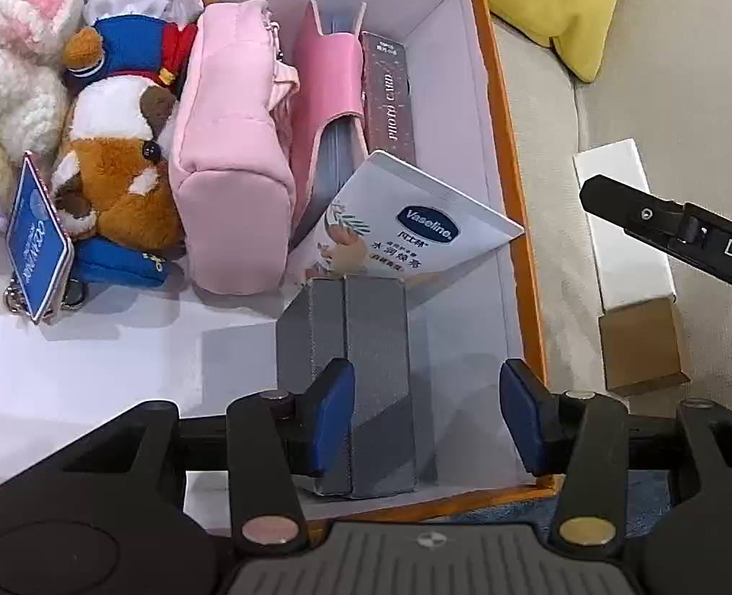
- greater camera distance (the white box at (629, 266), the pink pouch at (228, 152)): the white box
- lens-to-point (529, 315) distance: 16 cm
- depth of the brown block at (641, 347): 35 cm
